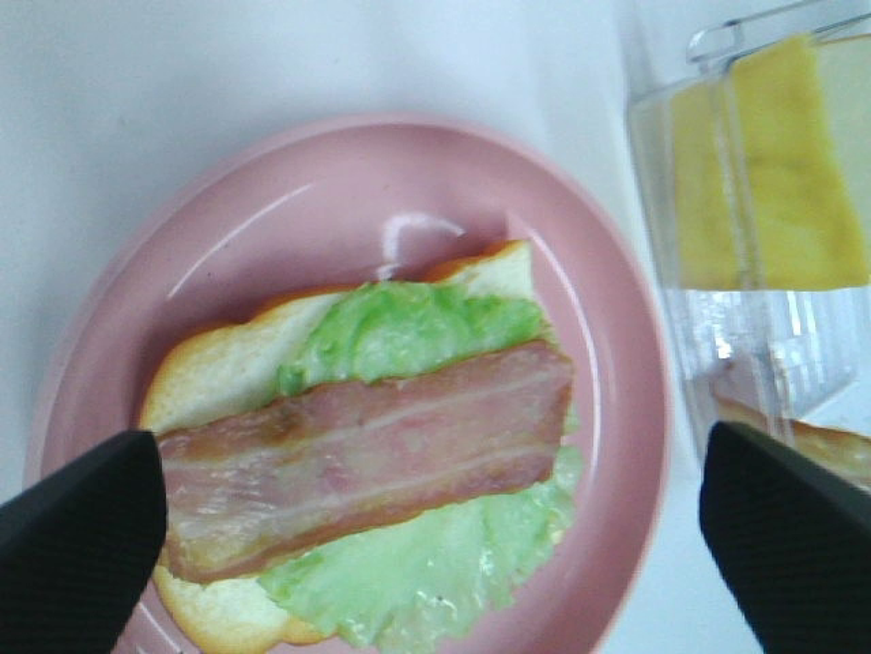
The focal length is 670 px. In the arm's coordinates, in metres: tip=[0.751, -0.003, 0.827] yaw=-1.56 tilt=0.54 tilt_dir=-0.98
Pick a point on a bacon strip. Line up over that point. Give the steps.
Bacon strip: at (346, 457)
Going straight down, the gripper lands at: (305, 389)
Offset right in the picture ≈ 0.013 m
Offset up in the picture ≈ -0.021 m
Picture right, in the arm's axes = (cos(yaw), sin(yaw)) = (cos(-1.56), sin(-1.56)) = (0.011, -1.000)
Picture up, in the arm's axes = (-sin(yaw), cos(yaw)) = (1.000, 0.011)
Move = offset right · picture right + offset up · picture up = 0.013 · (0.011, -1.000) + (-0.021) · (1.000, 0.011) = (-0.021, -0.013) m
Target = tip + move = (0.751, -0.003) + (-0.021, -0.013) = (0.730, -0.016) m
Distance to move = √((-0.021)² + (-0.013)²) = 0.025 m
Lined up before moving (within 0.02 m)? 0.025 ≥ 0.02, so no
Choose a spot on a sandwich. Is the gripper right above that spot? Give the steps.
Sandwich: at (373, 470)
Going straight down, the gripper lands at: (305, 389)
Offset right in the picture ≈ 0.022 m
Offset up in the picture ≈ -0.026 m
Picture right, in the arm's axes = (cos(yaw), sin(yaw)) = (cos(-1.56), sin(-1.56)) = (0.011, -1.000)
Picture up, in the arm's axes = (-sin(yaw), cos(yaw)) = (1.000, 0.011)
Move = offset right · picture right + offset up · picture up = 0.022 · (0.011, -1.000) + (-0.026) · (1.000, 0.011) = (-0.026, -0.022) m
Target = tip + move = (0.751, -0.003) + (-0.026, -0.022) = (0.725, -0.025) m
Distance to move = √((-0.026)² + (-0.022)²) = 0.034 m
Lined up (within 0.02 m)? 0.034 ≥ 0.02, so no
